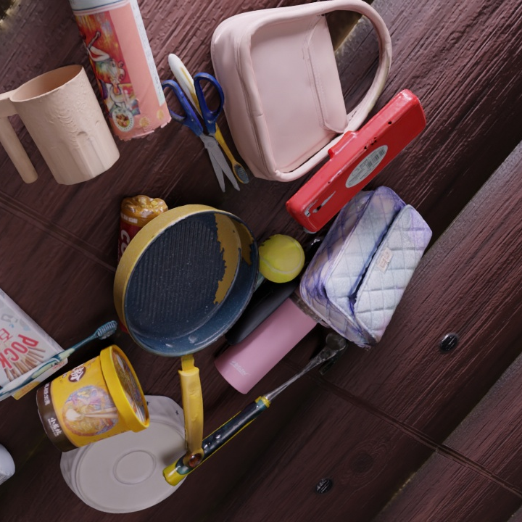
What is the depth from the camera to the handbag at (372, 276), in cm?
89.5
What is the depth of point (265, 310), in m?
0.91
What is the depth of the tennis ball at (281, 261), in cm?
89.5
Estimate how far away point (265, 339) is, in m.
0.91
